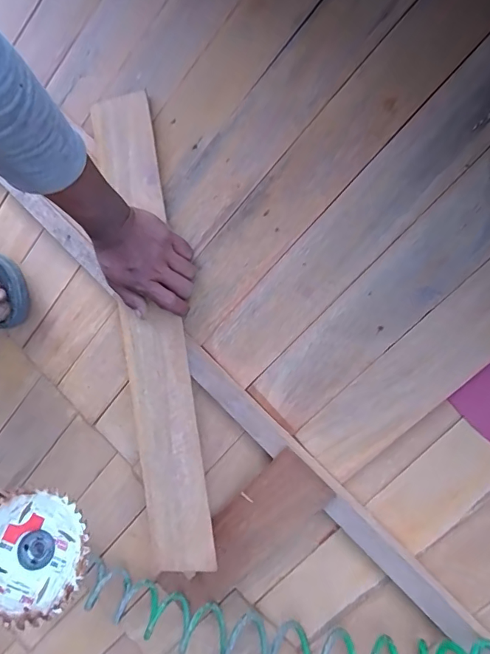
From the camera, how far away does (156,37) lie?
1.763 feet

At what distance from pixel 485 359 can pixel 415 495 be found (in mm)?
171

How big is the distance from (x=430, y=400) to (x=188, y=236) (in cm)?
34.7

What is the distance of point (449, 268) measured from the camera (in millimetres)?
456

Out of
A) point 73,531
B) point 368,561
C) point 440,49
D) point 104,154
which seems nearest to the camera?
point 73,531

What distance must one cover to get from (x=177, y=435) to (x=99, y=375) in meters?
0.160

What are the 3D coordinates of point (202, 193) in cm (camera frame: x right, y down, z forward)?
(-5.3, -16.5, 53.4)

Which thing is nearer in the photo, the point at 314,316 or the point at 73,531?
the point at 73,531

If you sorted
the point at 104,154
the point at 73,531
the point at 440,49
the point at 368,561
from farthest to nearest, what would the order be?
the point at 104,154 → the point at 368,561 → the point at 440,49 → the point at 73,531

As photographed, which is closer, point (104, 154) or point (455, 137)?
point (455, 137)

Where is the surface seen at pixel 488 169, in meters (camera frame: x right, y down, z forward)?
(0.246, -0.159, 0.438)

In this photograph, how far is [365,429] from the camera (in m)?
0.493

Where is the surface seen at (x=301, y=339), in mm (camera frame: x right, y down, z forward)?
(66, 15, 504)

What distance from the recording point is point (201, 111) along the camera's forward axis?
1.748ft

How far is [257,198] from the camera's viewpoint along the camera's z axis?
0.516m

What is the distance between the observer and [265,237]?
0.516m

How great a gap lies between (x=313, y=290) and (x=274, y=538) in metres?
0.310

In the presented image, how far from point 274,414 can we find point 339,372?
95 millimetres

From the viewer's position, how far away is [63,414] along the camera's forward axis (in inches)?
24.65

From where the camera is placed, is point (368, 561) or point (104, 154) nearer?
point (368, 561)

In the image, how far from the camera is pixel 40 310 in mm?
627

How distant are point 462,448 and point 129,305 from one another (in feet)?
1.366

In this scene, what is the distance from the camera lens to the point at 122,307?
0.548 metres
